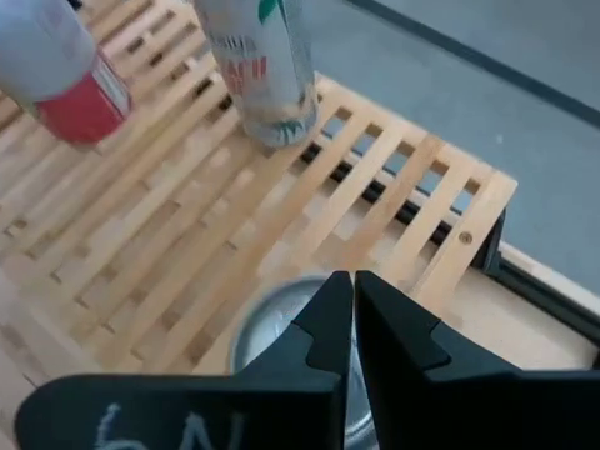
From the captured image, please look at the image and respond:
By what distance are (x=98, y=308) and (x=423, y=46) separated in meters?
1.667

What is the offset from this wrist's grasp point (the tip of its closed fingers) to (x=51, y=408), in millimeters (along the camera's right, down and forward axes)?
(-38, -1, -71)

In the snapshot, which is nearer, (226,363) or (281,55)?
(281,55)

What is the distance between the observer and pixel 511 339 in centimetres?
38.1

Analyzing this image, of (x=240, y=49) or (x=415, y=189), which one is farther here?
(x=415, y=189)

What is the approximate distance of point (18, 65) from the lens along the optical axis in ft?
0.762

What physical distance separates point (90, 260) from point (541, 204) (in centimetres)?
138.7

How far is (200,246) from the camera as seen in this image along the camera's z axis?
0.270 metres

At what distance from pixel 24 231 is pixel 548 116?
5.335 ft

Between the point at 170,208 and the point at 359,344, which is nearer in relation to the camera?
the point at 359,344

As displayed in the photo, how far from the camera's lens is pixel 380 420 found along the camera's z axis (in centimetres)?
8.0

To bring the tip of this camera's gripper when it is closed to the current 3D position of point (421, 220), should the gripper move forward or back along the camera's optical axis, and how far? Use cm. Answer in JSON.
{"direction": "forward", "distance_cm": 15.2}

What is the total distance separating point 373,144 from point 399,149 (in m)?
0.020

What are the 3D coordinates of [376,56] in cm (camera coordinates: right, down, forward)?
(30.9, -67.3, 160.3)

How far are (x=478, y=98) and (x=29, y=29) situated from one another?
1.544 meters

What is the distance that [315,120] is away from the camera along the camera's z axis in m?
0.287

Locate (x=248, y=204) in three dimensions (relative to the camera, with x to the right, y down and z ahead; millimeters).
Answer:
(-35, -14, 280)

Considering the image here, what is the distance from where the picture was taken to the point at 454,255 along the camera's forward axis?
0.823 feet

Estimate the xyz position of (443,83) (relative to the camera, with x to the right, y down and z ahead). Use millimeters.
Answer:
(550, -544, 1524)

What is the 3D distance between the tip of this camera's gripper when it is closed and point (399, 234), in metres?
0.169

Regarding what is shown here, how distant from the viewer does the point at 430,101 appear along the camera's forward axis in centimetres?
149.5

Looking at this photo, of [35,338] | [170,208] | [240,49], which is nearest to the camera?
[240,49]

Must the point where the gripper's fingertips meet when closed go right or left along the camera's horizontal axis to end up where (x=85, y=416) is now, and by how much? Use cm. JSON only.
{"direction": "left", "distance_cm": 3.5}

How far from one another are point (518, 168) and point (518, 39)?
60.6 centimetres

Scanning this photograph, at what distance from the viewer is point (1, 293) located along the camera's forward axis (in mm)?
458

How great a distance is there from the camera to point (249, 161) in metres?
0.296

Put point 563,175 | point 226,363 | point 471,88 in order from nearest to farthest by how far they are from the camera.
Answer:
point 226,363 → point 563,175 → point 471,88
